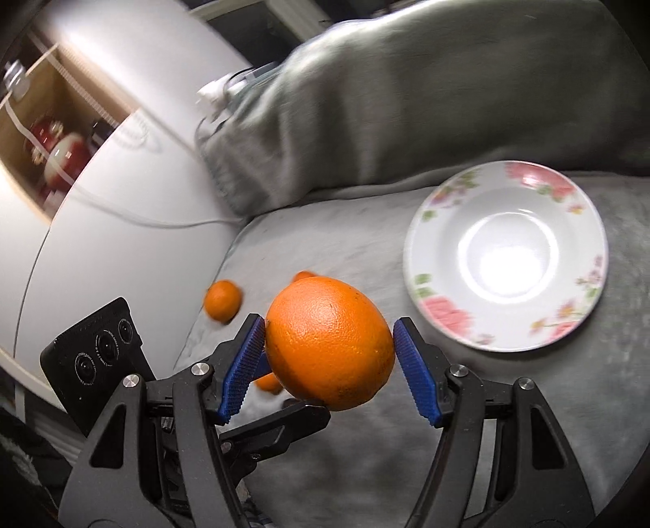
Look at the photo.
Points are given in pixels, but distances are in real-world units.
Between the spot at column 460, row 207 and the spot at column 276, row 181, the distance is 30 cm.
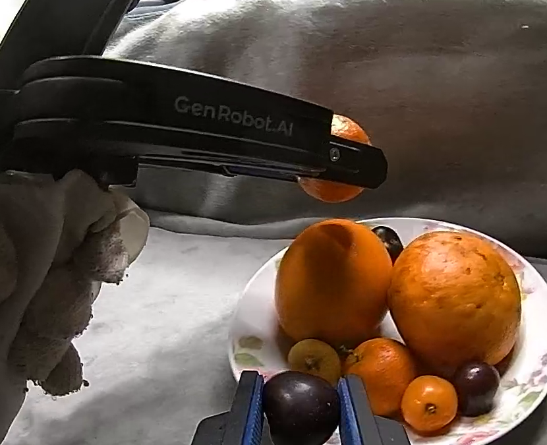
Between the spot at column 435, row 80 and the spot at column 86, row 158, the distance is 22 cm.
